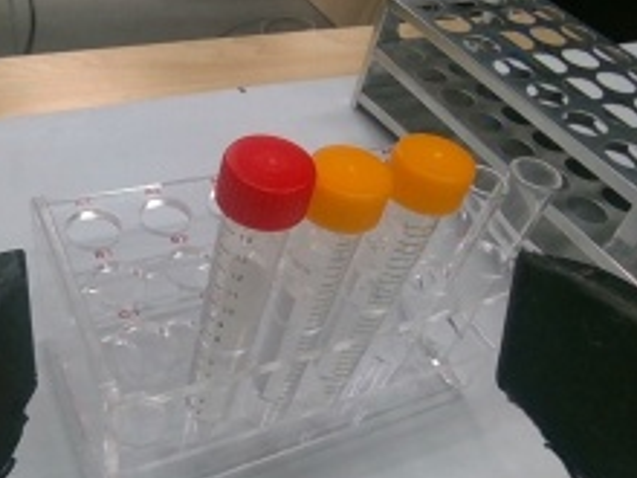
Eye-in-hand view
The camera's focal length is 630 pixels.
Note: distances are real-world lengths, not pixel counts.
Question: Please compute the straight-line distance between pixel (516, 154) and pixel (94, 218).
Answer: around 8.4 in

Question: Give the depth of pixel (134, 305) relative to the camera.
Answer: around 6.7 in

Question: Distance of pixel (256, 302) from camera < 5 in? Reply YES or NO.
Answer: NO

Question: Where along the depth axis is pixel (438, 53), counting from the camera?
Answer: around 14.3 in

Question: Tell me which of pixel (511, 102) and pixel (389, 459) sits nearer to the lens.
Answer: pixel (389, 459)

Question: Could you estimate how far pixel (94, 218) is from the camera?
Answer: around 7.5 in

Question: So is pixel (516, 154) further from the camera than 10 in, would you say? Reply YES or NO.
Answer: YES

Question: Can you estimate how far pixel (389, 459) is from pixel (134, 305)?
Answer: around 4.7 in

